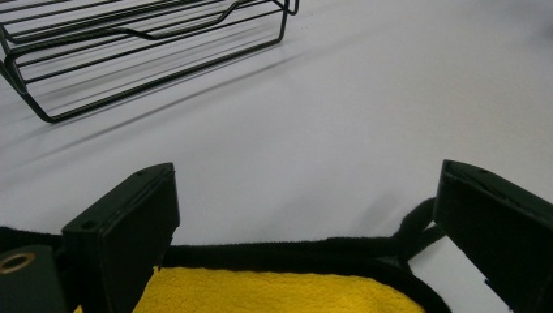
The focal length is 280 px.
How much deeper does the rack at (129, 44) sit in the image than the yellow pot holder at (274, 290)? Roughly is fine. 5 inches
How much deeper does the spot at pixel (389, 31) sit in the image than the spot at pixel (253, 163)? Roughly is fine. 5 inches
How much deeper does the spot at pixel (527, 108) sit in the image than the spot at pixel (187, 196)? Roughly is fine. 3 inches
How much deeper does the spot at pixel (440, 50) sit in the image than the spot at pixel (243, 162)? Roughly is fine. 4 inches
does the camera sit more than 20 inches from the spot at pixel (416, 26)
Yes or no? no
